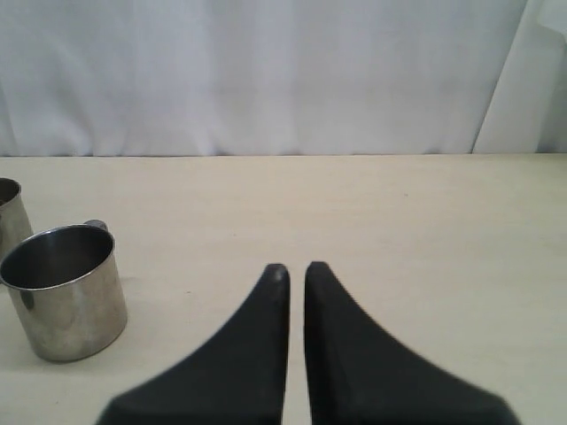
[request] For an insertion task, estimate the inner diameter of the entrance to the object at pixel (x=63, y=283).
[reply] 3 inches
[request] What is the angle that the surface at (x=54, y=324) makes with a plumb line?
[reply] 4 degrees
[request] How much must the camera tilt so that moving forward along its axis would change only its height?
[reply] 59 degrees
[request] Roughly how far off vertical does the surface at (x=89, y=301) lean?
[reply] 3 degrees
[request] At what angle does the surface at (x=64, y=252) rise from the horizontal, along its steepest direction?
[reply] 83 degrees
